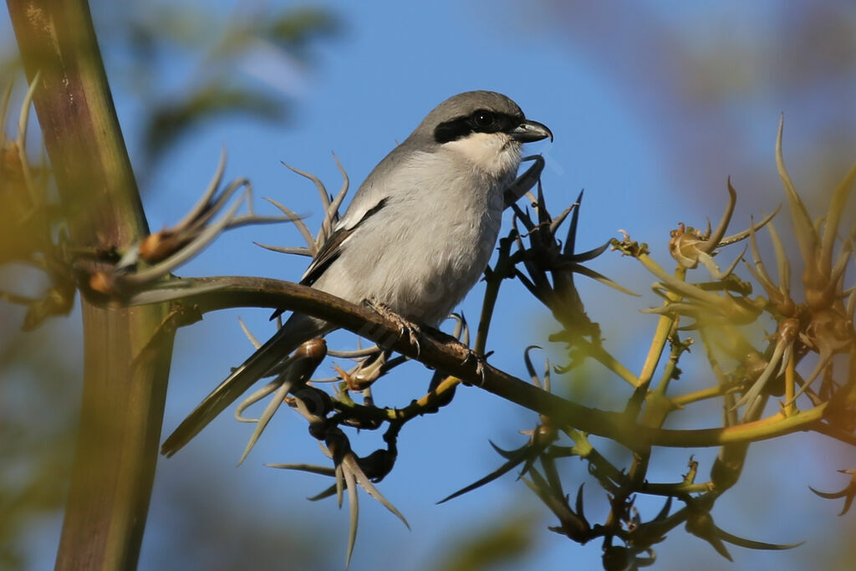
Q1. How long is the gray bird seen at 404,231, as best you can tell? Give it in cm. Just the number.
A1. 20.5

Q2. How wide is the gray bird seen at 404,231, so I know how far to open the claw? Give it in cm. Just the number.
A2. 6.3

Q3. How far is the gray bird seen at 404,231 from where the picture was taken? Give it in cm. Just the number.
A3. 59.8

